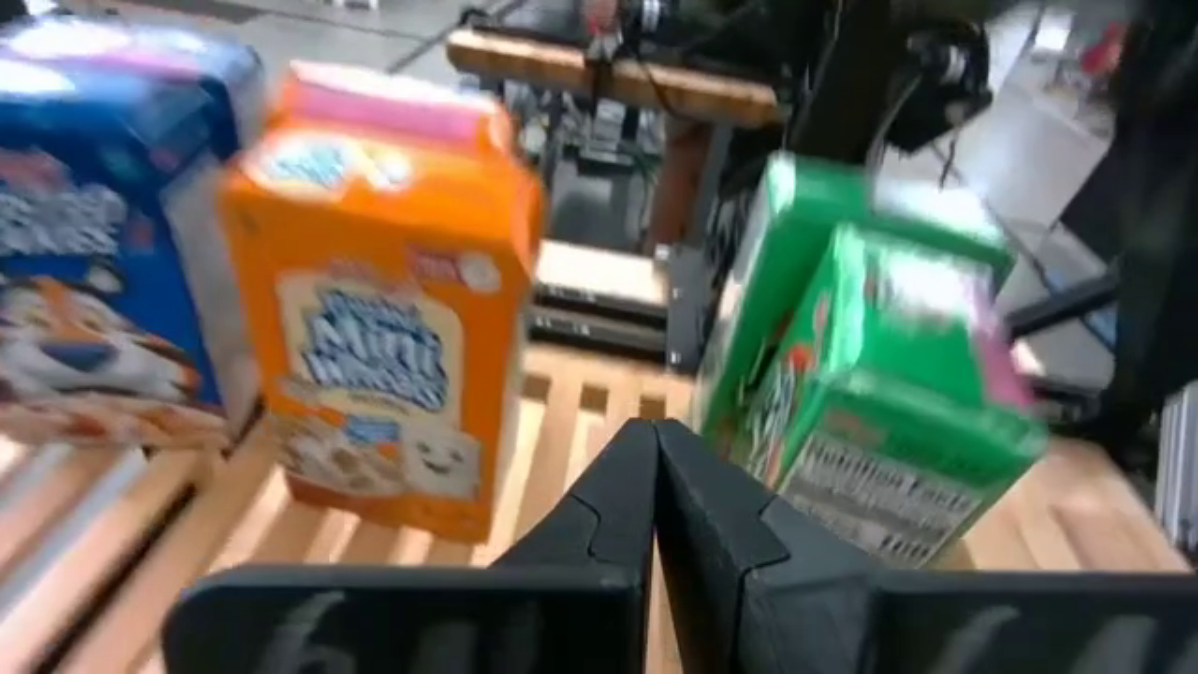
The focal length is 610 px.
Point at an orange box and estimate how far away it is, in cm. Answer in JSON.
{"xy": [384, 225], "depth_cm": 14.2}
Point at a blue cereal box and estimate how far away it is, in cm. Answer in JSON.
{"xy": [126, 362], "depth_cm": 19.6}
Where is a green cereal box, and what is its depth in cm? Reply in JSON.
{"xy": [891, 433], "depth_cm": 12.3}
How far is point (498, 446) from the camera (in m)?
0.18
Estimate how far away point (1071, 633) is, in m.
0.04
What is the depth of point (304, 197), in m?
0.14
